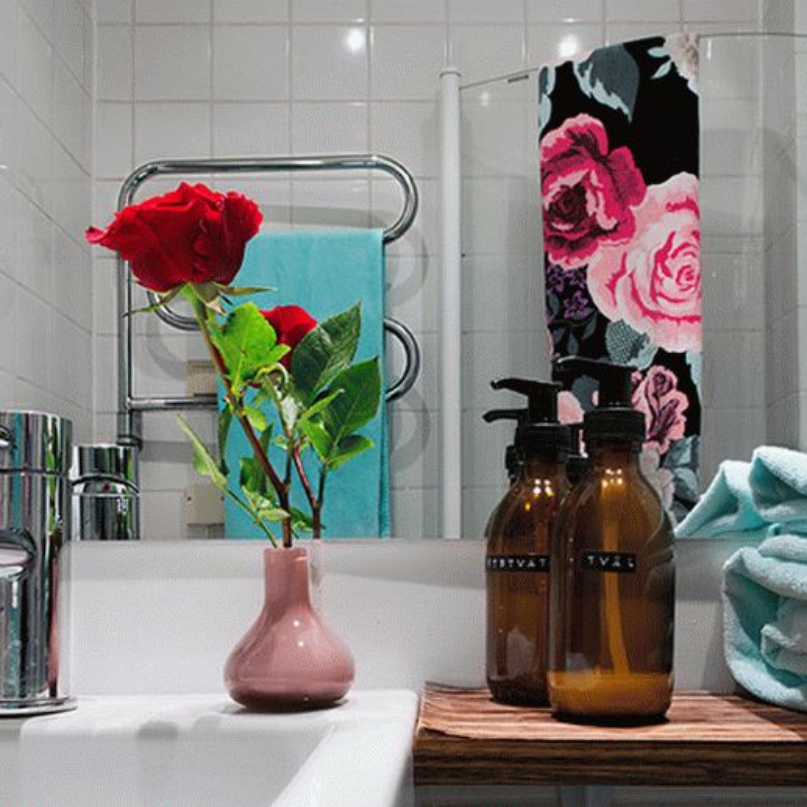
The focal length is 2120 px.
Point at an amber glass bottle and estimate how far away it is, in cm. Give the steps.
Location: (611, 575)
Endpoints: (611, 366), (611, 721)
Span in the image = 721 - 366 = 355 px
Physical span ≈ 21.0 cm
Distance from the camera = focal length × physical span / span in the image = 2120 × 21.0 / 355 = 125.4 cm
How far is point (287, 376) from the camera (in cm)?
137.3
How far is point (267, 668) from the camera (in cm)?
129.2
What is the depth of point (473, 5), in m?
1.46
